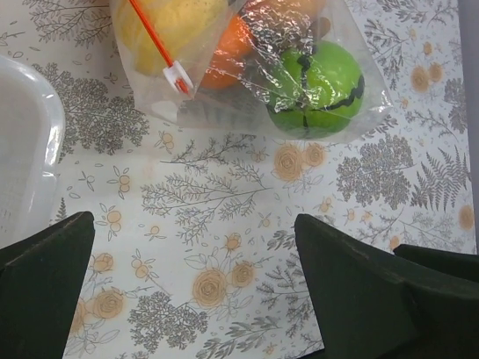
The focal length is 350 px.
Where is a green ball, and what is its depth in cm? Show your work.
Pixel: (315, 89)
Opposite edges: (315, 44), (315, 137)
Span in pixels = 137 - 44 = 93 px
True span: about 7.3 cm
Distance from the camera = focal length * true span / span in pixels = 350 * 7.3 / 93 = 27.5 cm
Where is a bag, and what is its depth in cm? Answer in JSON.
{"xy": [255, 50], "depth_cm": 25.0}
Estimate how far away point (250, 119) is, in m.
0.27
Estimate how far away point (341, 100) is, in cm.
26.6
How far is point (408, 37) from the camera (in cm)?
50.5
